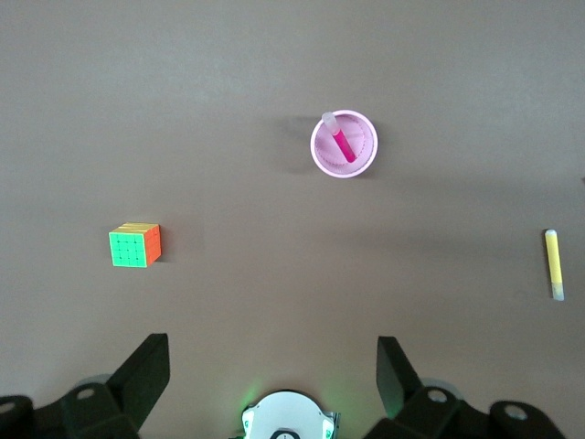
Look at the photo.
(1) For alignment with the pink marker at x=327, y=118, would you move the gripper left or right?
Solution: right
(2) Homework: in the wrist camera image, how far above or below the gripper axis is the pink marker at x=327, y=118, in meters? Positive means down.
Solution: -0.171
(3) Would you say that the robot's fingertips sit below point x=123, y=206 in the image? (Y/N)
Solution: Y
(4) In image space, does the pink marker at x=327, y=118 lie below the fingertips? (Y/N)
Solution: N
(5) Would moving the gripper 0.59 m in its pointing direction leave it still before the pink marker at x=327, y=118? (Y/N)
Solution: N
